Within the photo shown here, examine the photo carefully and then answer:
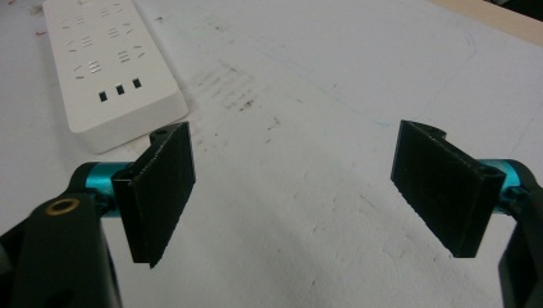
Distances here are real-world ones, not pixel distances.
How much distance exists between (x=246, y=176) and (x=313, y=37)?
7.04 inches

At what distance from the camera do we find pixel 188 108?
251 millimetres

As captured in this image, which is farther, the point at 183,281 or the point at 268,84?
the point at 268,84

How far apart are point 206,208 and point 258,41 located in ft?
0.627

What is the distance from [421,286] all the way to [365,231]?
0.143 feet

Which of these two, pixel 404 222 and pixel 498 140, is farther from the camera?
pixel 498 140

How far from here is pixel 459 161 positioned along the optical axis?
0.257 ft

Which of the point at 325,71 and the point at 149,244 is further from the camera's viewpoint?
the point at 325,71

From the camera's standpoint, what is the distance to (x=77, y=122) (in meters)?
0.208

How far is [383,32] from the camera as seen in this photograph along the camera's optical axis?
30.0 cm

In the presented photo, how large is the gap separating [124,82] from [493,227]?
293 mm

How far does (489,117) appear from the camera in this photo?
0.762 ft

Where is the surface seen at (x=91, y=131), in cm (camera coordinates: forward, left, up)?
(20.7, 13.4, 1.7)

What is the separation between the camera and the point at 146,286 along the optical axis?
0.563 ft

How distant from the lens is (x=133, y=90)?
0.736 ft

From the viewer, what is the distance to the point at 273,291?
167mm

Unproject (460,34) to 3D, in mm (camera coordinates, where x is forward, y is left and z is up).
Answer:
(294, -202, 127)
